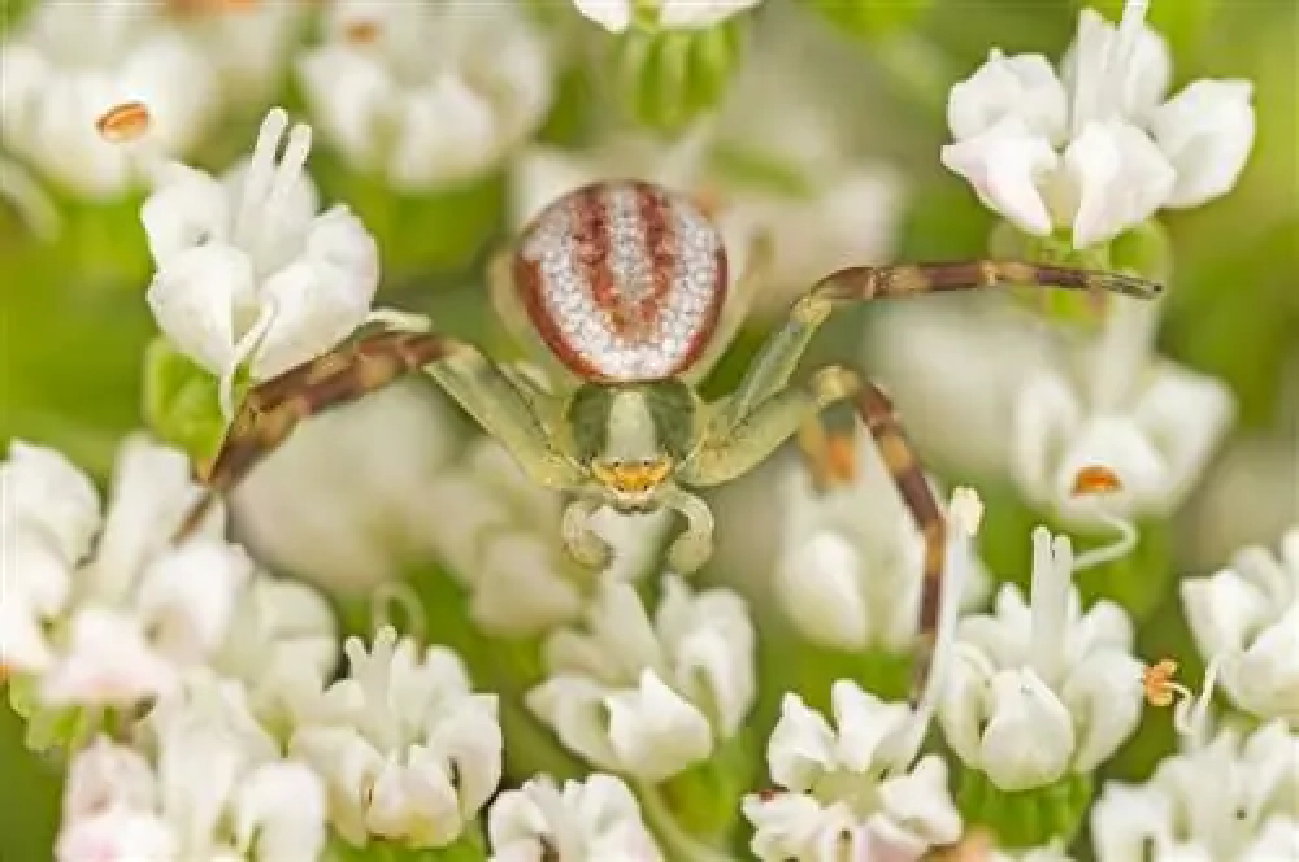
the crab spider at (637,369) len = 13 millimeters.
